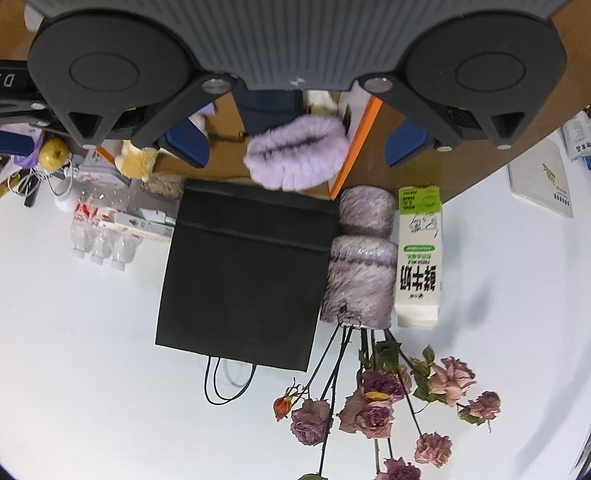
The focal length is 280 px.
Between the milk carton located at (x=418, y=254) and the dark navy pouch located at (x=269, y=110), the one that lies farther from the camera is the milk carton.
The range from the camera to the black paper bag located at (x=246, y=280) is 42.0 cm.
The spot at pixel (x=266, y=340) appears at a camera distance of 40.7 cm.
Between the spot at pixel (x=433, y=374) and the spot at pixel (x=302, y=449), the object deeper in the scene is the spot at pixel (x=302, y=449).
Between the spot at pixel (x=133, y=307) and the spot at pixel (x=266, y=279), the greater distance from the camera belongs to the spot at pixel (x=133, y=307).
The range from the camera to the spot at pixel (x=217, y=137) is 37.3 cm.
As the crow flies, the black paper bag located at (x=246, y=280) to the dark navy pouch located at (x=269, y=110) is 26.6 cm.
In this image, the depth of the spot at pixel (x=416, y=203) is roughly 42.6 cm.
